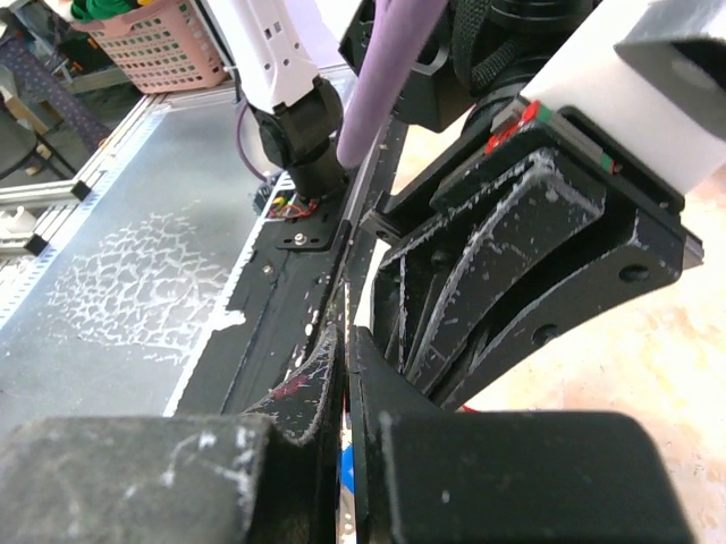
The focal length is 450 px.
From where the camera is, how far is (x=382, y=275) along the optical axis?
0.187 meters

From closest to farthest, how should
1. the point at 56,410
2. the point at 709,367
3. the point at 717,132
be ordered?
the point at 717,132 < the point at 709,367 < the point at 56,410

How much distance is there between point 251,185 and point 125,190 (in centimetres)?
25.2

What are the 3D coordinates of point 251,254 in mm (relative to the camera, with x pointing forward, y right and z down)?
(528, -132, -25)

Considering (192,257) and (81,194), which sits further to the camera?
(81,194)

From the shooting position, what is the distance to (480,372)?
146 mm

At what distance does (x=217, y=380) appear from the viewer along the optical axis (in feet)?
1.412

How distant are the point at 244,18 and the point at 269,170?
0.901 feet

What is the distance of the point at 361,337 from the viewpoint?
132 mm

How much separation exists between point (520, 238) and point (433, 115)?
0.387 feet

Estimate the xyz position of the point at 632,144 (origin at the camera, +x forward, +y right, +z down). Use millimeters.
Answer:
(121, 74, -36)

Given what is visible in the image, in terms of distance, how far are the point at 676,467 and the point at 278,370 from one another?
316mm

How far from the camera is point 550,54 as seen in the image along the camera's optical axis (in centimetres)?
17.0

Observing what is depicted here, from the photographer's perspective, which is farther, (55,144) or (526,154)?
(55,144)

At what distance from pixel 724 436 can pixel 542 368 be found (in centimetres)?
11.6

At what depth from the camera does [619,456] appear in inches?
1.33

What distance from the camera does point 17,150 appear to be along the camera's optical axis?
2151 millimetres

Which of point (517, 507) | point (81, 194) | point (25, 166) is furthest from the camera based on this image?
point (25, 166)

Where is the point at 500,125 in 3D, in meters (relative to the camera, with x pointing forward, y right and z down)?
(0.124, 0.039, -0.042)

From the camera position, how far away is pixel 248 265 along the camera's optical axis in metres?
0.516

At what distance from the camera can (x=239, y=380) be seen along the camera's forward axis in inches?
16.71

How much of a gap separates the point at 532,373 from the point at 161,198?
575 millimetres

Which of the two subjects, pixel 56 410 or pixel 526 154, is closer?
pixel 526 154
